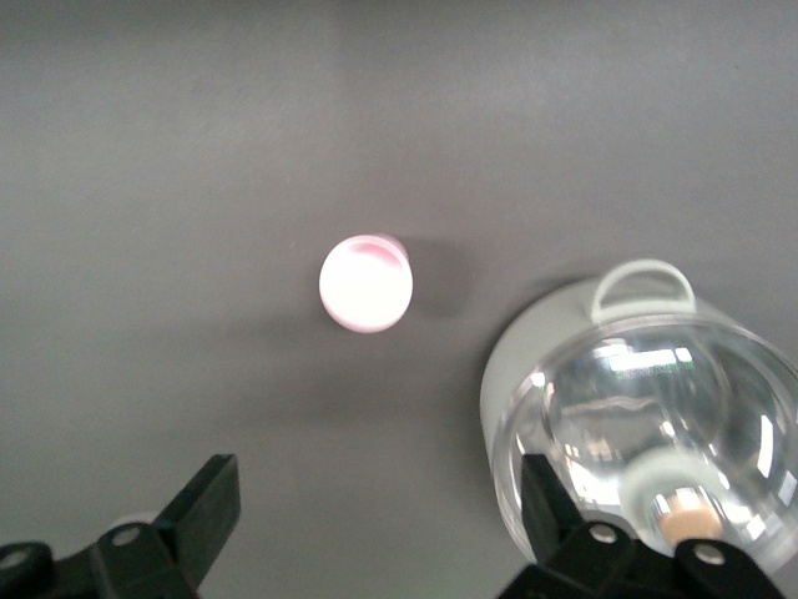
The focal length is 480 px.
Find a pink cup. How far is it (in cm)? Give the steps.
Location: (365, 282)
Endpoints: (365, 235), (365, 332)
Size in pixels = 332 - 235 = 97 px
Real size ≈ 8.6 cm
Depth = focal length · real size / size in pixels = 480 · 8.6 / 97 = 42.6 cm
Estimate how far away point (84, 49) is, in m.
0.449
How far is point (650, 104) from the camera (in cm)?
41.7
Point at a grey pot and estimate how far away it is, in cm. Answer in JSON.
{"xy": [647, 413], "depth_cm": 44.9}
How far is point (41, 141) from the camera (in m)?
0.476
